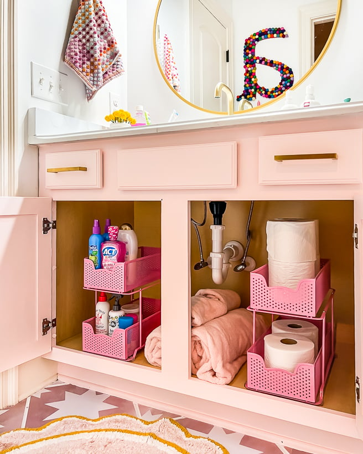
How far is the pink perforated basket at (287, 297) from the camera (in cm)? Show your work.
Opposite edges: (249, 288), (330, 288)
Real size: about 23.4 cm
Size in the image = 330 - 249 = 81 px
Focal length: about 380 px
Distance from the camera = focal length * real size / size in the image = 380 * 23.4 / 81 = 109.8 cm
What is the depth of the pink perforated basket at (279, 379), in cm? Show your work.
Opposite edges: (331, 290), (247, 389)
Real size: about 37.9 cm
Size in the image = sqrt((331 - 247)^2 + (389 - 290)^2) = 130 px
Distance from the camera = focal length * real size / size in the image = 380 * 37.9 / 130 = 110.8 cm
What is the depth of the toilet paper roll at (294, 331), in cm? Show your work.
Opposite edges: (272, 322), (318, 348)
Real size: about 17.9 cm
Size in the image = sqrt((318 - 272)^2 + (348 - 322)^2) = 53 px
Distance from the camera = focal length * real size / size in the image = 380 * 17.9 / 53 = 128.3 cm
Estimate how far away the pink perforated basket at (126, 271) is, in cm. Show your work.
Opposite edges: (83, 279), (160, 264)
Real size: about 29.2 cm
Size in the image = sqrt((160 - 83)^2 + (279 - 264)^2) = 78 px
Distance from the camera = focal length * real size / size in the image = 380 * 29.2 / 78 = 142.3 cm
